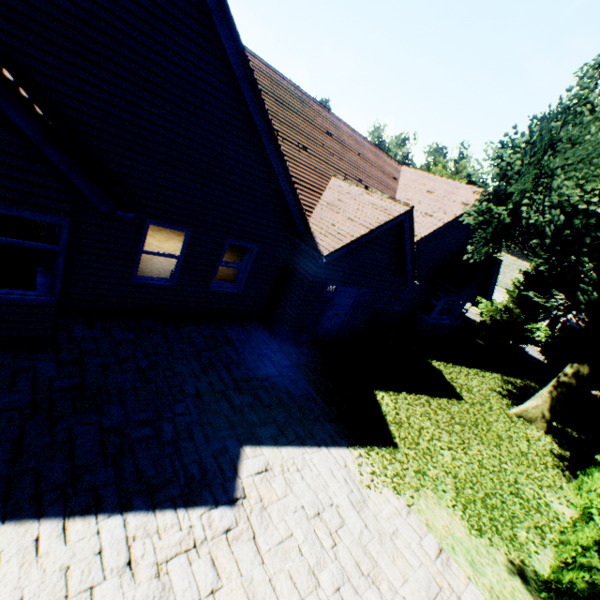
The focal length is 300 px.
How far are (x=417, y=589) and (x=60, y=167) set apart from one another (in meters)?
8.17

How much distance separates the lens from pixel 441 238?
47.8 ft

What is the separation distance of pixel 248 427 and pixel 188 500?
5.92ft

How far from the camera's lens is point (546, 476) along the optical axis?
905 centimetres

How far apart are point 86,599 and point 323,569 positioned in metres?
2.95

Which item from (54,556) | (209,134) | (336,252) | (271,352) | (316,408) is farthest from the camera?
(271,352)

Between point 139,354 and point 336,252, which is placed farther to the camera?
point 336,252

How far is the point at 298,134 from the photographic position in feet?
35.4

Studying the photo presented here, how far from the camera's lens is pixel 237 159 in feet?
23.5

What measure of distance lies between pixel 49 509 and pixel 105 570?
3.39 feet

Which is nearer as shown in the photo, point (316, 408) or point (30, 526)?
point (30, 526)

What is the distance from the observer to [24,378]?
16.5ft

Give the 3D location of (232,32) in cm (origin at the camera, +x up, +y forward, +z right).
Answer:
(485, 543, -121)

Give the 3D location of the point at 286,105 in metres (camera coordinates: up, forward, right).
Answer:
(7.09, 10.93, -0.50)

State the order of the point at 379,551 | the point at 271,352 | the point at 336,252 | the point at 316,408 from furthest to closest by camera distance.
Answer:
the point at 271,352 → the point at 336,252 → the point at 316,408 → the point at 379,551

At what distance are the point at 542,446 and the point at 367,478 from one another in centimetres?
873

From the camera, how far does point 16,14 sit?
432cm

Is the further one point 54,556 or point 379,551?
point 379,551

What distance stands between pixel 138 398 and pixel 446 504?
21.9ft

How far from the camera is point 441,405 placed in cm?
1037

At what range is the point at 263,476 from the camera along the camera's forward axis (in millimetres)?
5246

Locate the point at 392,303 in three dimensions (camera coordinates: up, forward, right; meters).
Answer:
(-0.17, 15.20, 4.68)

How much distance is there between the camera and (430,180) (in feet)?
52.5
